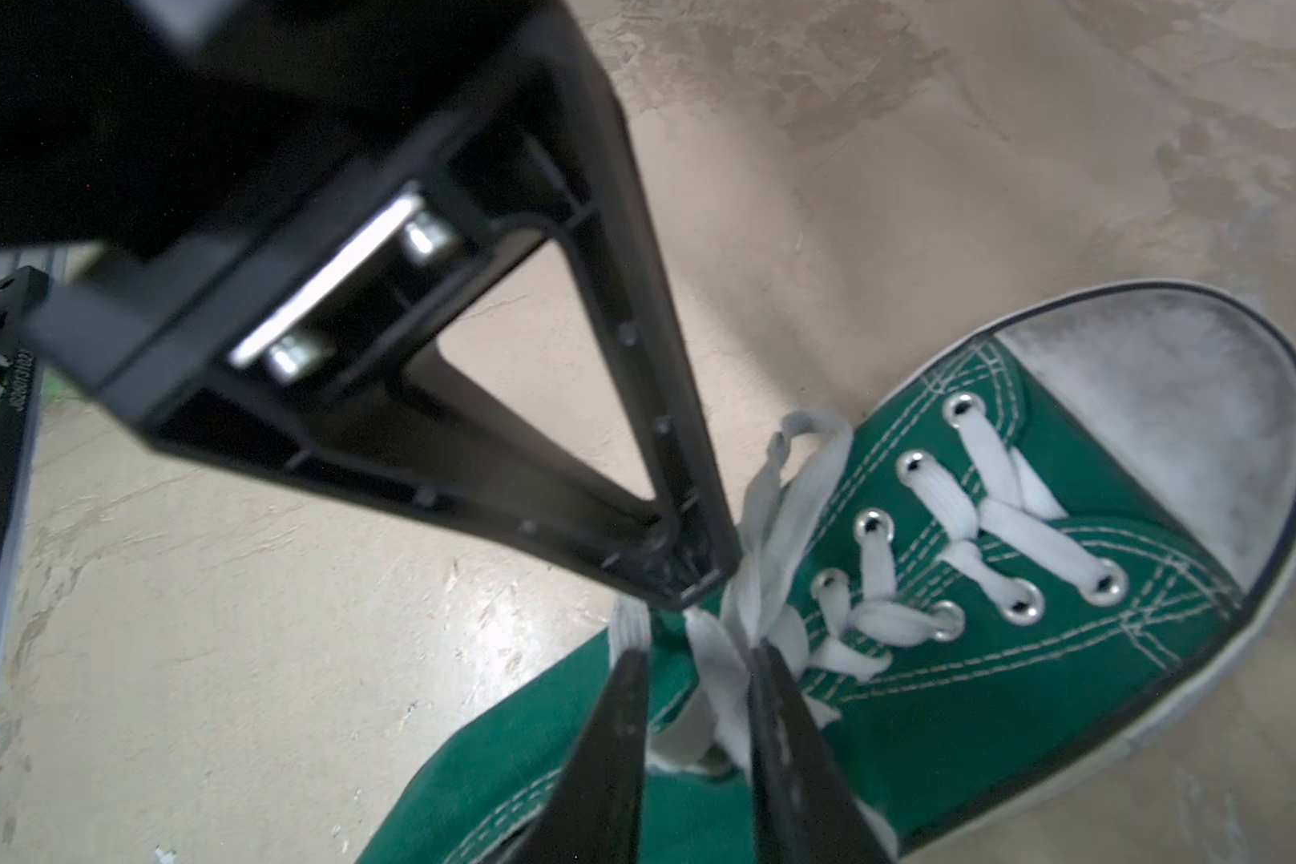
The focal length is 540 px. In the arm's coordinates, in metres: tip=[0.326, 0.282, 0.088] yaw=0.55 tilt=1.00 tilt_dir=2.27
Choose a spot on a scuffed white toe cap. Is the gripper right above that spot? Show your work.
Scuffed white toe cap: at (1180, 377)
Going straight down, the gripper lands at: (707, 687)
Offset right in the picture ~ 0.109 m
Offset up in the picture ~ 0.057 m
Picture right, in the arm's axes = (cos(yaw), sin(yaw)) = (cos(0.55), sin(0.55)) = (0.853, 0.523)
Picture up, in the arm's axes = (-sin(yaw), cos(yaw)) = (-0.523, 0.853)
Move = offset right * picture right + offset up * picture up = 0.109 * (0.853, 0.523) + 0.057 * (-0.523, 0.853) = (0.063, 0.106) m
Target = tip + move = (0.326, 0.282) + (0.063, 0.106) = (0.389, 0.388) m
Distance to move = sqrt(0.063**2 + 0.106**2) = 0.123 m
Lined up (within 0.02 m)? 0.123 >= 0.02, so no
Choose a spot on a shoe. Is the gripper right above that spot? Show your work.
Shoe: at (1024, 558)
Going straight down, the gripper lands at: (707, 687)
Offset right in the picture ~ 0.068 m
Offset up in the picture ~ 0.023 m
Picture right, in the arm's axes = (cos(yaw), sin(yaw)) = (cos(0.55), sin(0.55)) = (0.853, 0.523)
Picture up, in the arm's axes = (-sin(yaw), cos(yaw)) = (-0.523, 0.853)
Move = offset right * picture right + offset up * picture up = 0.068 * (0.853, 0.523) + 0.023 * (-0.523, 0.853) = (0.046, 0.055) m
Target = tip + move = (0.326, 0.282) + (0.046, 0.055) = (0.372, 0.337) m
Distance to move = sqrt(0.046**2 + 0.055**2) = 0.072 m
Lined up (within 0.02 m)? 0.072 >= 0.02, so no
